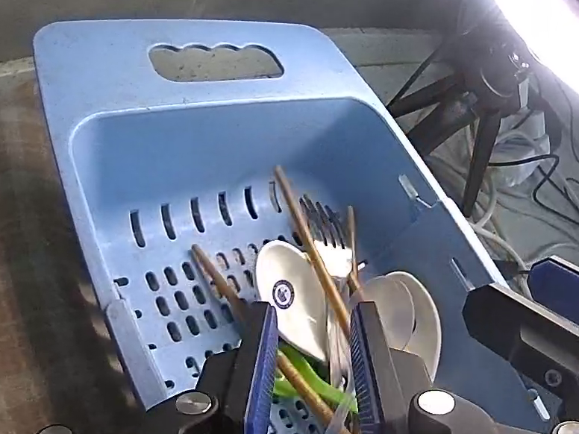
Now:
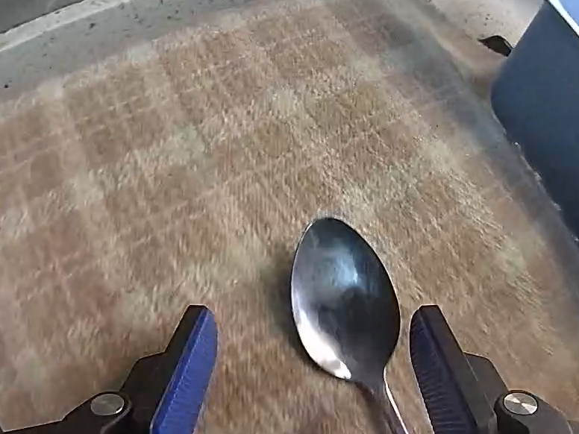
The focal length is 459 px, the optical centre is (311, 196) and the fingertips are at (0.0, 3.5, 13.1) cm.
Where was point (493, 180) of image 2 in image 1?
[6, 318]
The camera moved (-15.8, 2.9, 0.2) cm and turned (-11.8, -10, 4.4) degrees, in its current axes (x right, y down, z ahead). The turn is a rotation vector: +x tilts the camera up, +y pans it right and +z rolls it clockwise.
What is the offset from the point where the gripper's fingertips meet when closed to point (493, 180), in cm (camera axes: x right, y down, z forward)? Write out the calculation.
In image 1: (6, 318)
Lens distortion: too large to triangulate
Depth ≈ 17.1 cm
Right of the camera ≈ 7.2 cm
Down from the camera ≈ -0.7 cm
From the fingertips = (right, down, depth) - fingertips = (7.2, -0.7, 17.1) - (0.0, 3.5, 13.1) = (7.2, -4.2, 4.0) cm
Is that point where the fingertips would close? no
